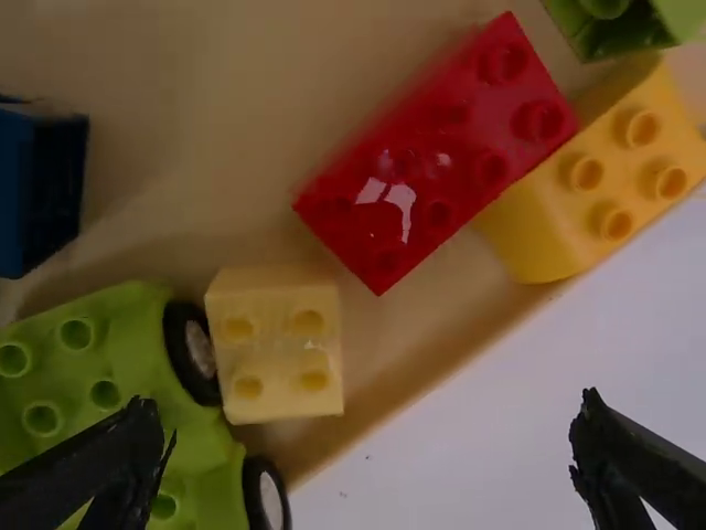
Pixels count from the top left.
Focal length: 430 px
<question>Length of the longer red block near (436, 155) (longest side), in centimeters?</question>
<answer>6.4</answer>
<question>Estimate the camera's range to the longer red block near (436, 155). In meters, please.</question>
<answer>0.099</answer>
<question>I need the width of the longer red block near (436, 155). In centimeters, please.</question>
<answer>3.1</answer>
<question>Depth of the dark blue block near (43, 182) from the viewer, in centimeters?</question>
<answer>9.0</answer>
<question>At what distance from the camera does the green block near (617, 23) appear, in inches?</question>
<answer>4.1</answer>
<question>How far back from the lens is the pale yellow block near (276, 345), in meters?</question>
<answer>0.110</answer>
